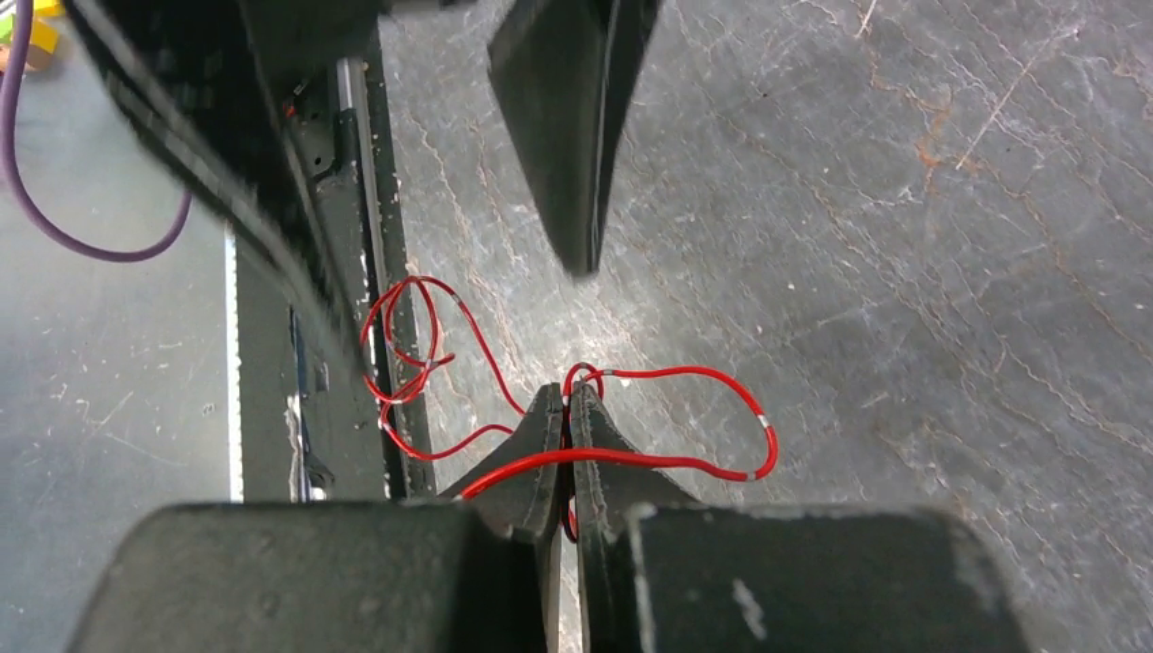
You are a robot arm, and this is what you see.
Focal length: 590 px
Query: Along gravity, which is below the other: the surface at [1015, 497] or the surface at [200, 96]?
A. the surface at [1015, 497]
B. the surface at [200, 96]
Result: A
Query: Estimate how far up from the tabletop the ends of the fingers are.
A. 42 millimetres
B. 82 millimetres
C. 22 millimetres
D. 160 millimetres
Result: D
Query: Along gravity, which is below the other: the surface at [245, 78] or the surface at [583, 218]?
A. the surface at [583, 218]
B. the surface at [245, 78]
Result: A
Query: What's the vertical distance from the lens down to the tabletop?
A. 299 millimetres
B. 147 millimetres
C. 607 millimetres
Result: A
